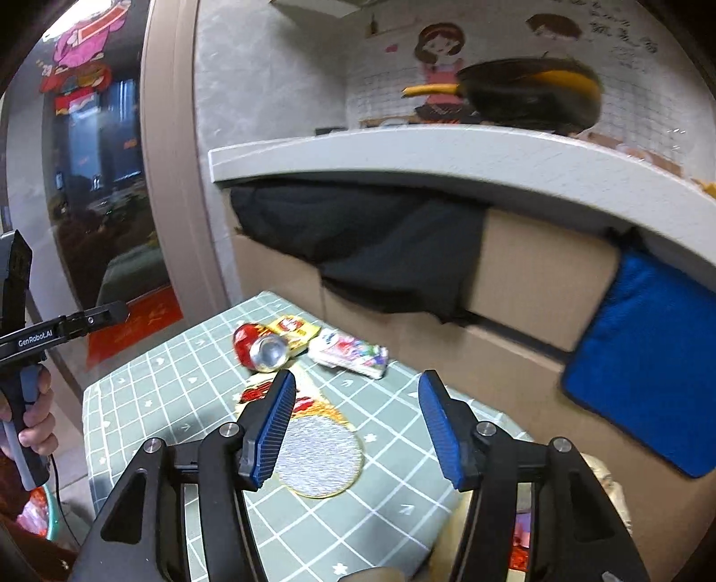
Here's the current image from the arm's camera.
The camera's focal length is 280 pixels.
The camera is separated from the spot at (259, 382) by 37.9 cm.
The spot at (183, 434) and the spot at (141, 284) sit about 109.9 cm from each other.
Looking at the spot at (345, 347) and the spot at (141, 284), the camera sits closer to the spot at (345, 347).
Between the spot at (398, 331) and the spot at (345, 347), the distance is 8.7 cm.
Depth-wise, the spot at (374, 264) exceeds the spot at (509, 298) by 9.9 cm.
The straight-line distance between the spot at (509, 298) and the spot at (259, 382) is 35.3 cm.
The range from the camera to the spot at (398, 331) is 42.7 cm.
